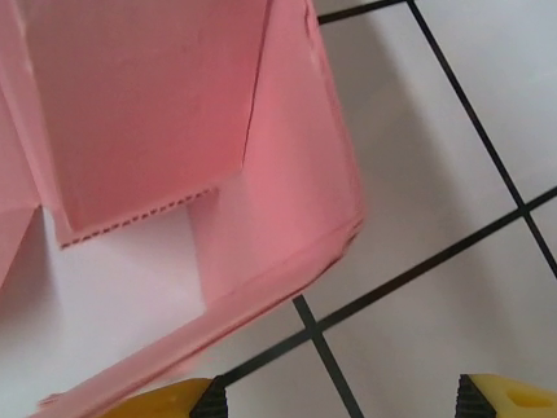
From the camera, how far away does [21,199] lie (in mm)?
151

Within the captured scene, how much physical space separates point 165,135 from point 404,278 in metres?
0.108

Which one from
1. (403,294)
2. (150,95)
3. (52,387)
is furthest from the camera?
(403,294)

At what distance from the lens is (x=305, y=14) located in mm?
79

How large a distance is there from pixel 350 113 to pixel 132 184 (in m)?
0.105

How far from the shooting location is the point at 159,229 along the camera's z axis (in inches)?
6.24

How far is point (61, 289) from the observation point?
148mm

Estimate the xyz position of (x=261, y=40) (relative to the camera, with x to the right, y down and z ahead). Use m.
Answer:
(-0.003, -0.029, 0.089)

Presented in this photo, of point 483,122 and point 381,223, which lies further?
point 483,122

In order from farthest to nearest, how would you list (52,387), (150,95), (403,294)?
(403,294) → (52,387) → (150,95)

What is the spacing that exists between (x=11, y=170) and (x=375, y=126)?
11.8cm

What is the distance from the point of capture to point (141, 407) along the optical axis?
0.079m

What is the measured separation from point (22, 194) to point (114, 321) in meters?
0.044

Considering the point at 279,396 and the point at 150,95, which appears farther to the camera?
the point at 279,396

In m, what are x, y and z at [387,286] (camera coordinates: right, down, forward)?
(0.038, 0.027, 0.172)

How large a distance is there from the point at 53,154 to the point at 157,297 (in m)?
0.077

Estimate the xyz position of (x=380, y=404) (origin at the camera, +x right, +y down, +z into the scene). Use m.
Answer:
(0.033, 0.063, 0.160)

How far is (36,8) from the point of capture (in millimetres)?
65

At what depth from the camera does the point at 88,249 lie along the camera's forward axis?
0.499 ft

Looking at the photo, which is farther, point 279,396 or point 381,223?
point 381,223

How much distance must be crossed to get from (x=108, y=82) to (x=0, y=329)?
3.66 inches

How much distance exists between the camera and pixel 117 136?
90 mm

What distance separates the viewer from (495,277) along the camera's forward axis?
0.183m
